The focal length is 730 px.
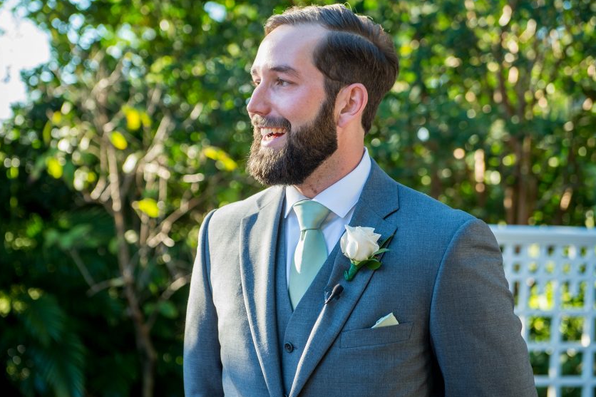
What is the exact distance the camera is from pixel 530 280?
519 centimetres

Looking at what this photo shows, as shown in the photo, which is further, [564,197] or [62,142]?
[564,197]

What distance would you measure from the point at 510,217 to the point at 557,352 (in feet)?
6.63

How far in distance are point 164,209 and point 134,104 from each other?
0.82 meters

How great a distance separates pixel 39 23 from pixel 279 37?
14.3 ft

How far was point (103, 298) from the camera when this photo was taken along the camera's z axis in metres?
5.70

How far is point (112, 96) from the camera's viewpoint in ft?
17.0

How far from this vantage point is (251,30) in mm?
5319

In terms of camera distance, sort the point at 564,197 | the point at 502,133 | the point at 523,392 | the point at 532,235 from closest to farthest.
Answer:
the point at 523,392
the point at 532,235
the point at 502,133
the point at 564,197

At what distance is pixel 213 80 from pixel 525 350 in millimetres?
3724

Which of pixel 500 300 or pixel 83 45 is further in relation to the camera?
pixel 83 45

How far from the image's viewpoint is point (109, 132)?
5.03 meters

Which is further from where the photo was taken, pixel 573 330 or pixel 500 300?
pixel 573 330

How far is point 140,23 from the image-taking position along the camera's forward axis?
5.92 metres

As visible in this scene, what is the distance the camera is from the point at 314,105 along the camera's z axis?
164cm

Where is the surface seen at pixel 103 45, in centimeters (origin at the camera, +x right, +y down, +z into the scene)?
(-152, -120, 568)

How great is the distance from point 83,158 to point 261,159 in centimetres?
358

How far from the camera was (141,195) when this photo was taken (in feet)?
19.6

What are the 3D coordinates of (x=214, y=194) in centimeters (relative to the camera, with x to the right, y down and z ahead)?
(-63, -3, 550)

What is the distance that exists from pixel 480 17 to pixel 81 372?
4.13 meters

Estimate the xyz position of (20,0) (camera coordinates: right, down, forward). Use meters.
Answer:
(-2.16, -1.54, 5.63)

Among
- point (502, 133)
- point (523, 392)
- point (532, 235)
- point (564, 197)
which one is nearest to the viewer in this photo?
point (523, 392)

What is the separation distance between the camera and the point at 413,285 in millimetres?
1546
